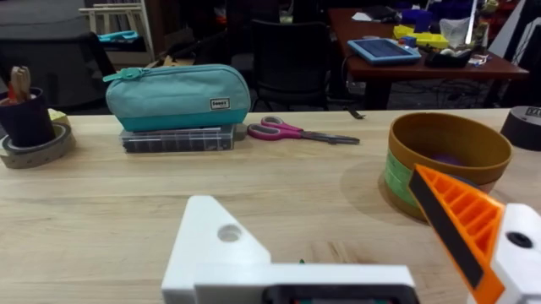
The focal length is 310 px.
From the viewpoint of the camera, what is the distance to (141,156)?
0.530 metres

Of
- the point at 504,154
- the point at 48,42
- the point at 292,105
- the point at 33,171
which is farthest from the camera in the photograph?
the point at 292,105

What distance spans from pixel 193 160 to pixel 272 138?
6.00 inches

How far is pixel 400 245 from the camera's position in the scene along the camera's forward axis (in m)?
0.370

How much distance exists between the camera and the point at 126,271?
0.339 m

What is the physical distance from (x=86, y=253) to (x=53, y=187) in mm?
168

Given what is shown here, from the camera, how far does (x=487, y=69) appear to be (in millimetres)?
1288

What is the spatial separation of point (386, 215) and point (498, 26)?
3.459 m

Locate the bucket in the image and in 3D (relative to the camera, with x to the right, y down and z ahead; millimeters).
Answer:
(447, 138), at (263, -24, 452)

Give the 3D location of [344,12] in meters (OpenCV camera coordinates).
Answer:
(0.626, -1.176, 2.533)

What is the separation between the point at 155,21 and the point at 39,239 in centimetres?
383.9

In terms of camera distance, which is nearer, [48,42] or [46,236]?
[46,236]

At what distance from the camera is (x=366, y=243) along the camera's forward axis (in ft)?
1.222

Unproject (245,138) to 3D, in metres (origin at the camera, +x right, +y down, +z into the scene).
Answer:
(-0.043, -0.032, 0.586)

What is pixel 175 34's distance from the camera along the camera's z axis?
3.958 meters

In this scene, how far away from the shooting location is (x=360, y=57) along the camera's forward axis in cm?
142.2

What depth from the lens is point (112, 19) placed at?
12.112 feet

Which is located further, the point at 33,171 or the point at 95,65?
the point at 95,65

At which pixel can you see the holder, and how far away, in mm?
(27, 121), 518 mm
